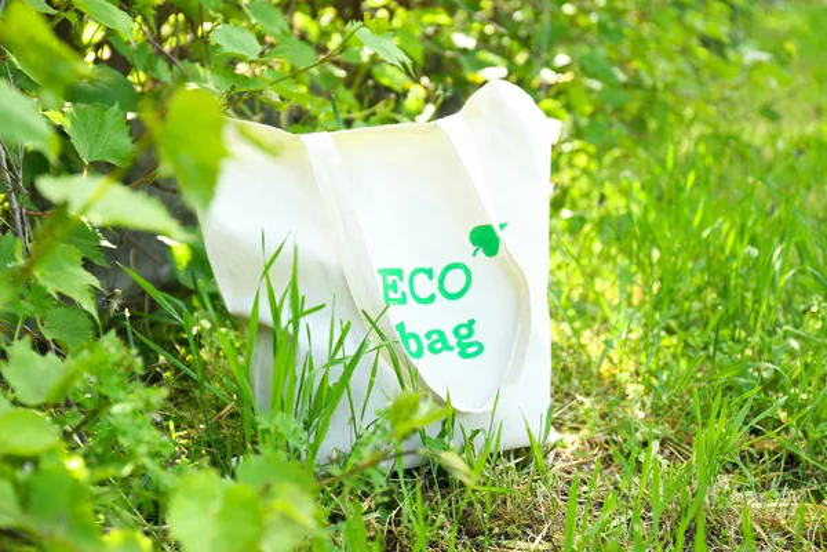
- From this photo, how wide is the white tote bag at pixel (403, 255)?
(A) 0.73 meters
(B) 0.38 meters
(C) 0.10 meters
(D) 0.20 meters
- (B) 0.38 meters
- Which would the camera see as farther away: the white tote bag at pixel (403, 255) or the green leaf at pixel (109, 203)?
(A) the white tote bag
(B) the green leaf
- (A) the white tote bag
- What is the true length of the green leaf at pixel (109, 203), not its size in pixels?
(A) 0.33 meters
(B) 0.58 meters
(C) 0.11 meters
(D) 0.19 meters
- (C) 0.11 meters
